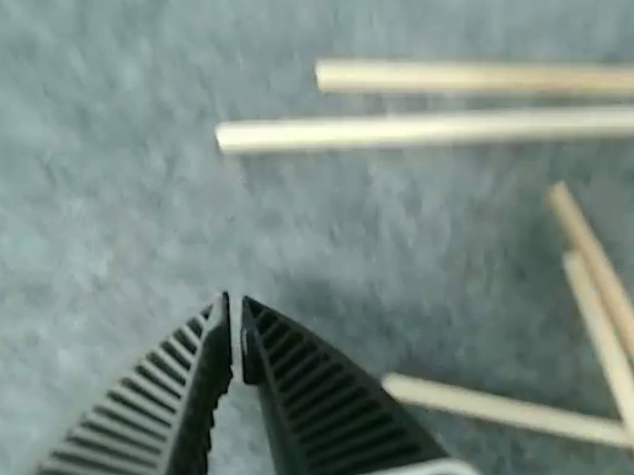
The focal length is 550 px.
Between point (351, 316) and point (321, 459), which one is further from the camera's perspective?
point (351, 316)

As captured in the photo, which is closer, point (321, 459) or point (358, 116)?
point (321, 459)

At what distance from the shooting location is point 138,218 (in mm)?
145

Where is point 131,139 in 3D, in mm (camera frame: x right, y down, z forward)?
(-50, -26, 149)

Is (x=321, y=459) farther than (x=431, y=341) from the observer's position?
No

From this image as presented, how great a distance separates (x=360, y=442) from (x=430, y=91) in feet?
0.334

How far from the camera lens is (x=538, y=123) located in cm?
15.5

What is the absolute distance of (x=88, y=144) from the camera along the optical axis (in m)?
0.148

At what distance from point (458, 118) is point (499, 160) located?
16mm

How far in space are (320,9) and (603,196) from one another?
0.092 m

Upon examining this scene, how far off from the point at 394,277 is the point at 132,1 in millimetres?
106

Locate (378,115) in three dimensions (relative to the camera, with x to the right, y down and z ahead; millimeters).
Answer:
(17, -33, 153)

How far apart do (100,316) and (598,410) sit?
130 millimetres

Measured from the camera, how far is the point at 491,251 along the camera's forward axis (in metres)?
0.149

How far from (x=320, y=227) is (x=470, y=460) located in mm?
70

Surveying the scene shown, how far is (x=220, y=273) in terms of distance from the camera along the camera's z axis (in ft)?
0.474

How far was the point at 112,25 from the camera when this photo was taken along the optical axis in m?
0.155

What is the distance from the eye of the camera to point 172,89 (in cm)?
15.1

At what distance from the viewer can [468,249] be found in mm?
149

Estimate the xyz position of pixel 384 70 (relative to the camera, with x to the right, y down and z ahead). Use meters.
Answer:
(0.018, -0.046, 0.155)

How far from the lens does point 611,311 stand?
0.489 feet
